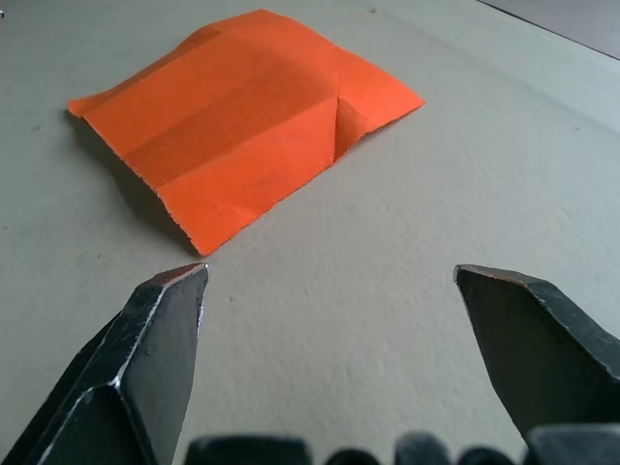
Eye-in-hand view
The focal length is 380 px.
Operator: Does the surface at (249,358) fall at a range of less than 0.17 m from the camera? True or false?
Robot: True.
Operator: What's the range from the camera to the surface at (542,62)? A rough figure will do. Reply in plain English.
Robot: 0.20 m from the camera.
Operator: Depth ordering question: the surface at (186,287) in front of the surface at (395,99) relative to the camera? True or false?
Robot: True.
